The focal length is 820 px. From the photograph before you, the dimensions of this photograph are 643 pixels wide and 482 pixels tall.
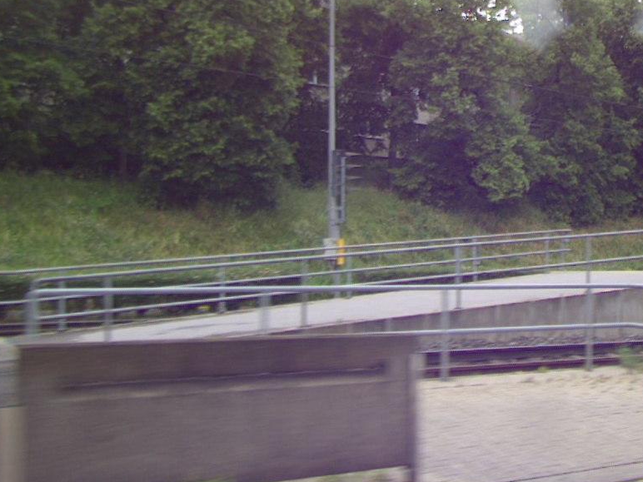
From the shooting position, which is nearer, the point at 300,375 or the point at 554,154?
the point at 300,375

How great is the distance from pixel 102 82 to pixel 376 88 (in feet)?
55.9

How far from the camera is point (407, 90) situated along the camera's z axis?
46841mm

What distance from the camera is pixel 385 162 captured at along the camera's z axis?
45289mm

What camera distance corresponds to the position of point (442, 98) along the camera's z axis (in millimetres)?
34931

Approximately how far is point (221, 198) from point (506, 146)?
12480 millimetres

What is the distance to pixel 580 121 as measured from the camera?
132ft

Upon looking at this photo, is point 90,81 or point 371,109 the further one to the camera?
point 371,109

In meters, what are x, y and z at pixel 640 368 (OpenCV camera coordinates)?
(3.44, 1.33, 8.42)

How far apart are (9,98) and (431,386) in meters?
24.1

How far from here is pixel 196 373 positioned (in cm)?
438

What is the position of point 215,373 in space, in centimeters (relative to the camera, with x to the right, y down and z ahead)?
(-53, 67, 445)

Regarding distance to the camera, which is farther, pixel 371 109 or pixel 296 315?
pixel 371 109

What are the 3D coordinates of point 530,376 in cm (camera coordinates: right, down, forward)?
(208, 130, 793)

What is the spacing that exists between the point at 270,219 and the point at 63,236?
298 inches

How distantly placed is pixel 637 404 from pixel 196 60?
2491 cm

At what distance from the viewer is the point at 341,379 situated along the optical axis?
4.61 meters

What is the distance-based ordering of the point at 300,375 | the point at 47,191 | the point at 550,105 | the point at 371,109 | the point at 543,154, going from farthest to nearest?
the point at 371,109
the point at 550,105
the point at 543,154
the point at 47,191
the point at 300,375

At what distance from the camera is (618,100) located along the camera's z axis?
4276cm

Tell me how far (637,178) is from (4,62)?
30677 mm

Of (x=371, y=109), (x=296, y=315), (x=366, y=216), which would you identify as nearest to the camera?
(x=296, y=315)

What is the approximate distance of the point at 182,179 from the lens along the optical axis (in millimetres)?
31151

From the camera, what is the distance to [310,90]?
5139cm
